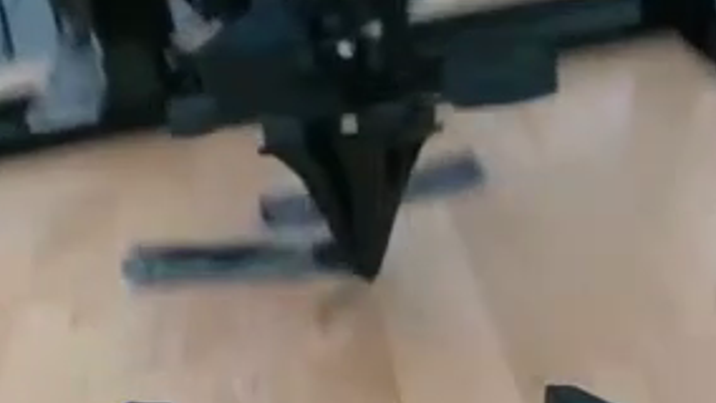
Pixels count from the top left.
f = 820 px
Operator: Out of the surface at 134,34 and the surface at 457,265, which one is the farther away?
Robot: surface at 134,34
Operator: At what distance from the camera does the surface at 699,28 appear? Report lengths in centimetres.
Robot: 56.5
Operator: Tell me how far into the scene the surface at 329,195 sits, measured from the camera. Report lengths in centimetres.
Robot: 37.6
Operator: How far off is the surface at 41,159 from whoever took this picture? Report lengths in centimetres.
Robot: 55.6
